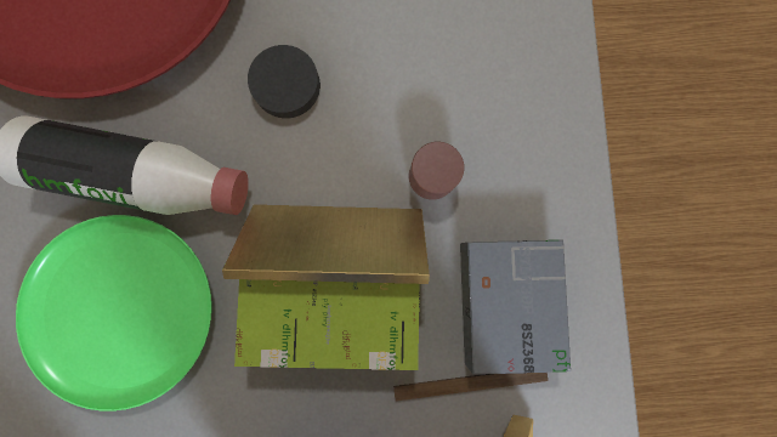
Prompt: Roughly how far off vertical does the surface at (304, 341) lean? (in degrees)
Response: Around 90 degrees

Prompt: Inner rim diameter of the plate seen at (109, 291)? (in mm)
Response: Around 128 millimetres

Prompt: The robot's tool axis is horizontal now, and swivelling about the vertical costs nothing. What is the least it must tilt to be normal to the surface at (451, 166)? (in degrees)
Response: Around 90 degrees

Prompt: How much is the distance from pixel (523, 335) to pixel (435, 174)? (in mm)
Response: Around 118 millimetres

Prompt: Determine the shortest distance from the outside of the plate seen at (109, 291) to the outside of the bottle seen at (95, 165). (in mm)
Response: Around 7 millimetres

